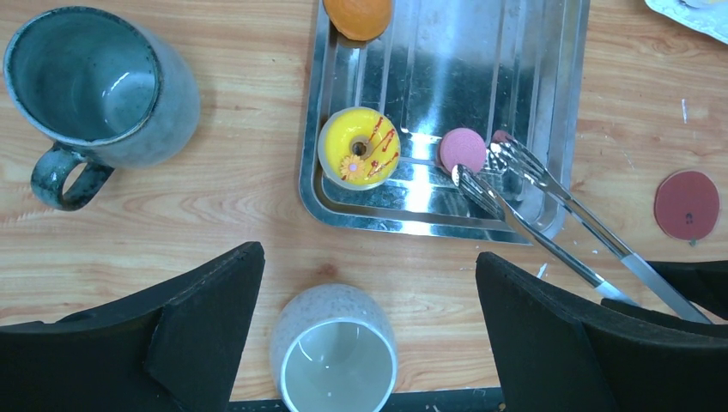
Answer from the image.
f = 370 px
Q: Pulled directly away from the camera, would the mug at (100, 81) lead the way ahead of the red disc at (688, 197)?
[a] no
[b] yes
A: a
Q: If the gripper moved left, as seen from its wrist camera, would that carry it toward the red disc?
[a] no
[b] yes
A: a
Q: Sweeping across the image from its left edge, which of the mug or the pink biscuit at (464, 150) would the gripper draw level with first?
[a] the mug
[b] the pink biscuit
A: a
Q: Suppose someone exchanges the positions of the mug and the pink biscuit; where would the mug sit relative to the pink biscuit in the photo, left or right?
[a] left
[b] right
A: b
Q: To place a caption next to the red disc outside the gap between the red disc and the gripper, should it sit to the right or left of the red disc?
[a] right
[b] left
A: a
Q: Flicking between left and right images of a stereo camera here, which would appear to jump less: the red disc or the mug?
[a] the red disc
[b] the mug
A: a
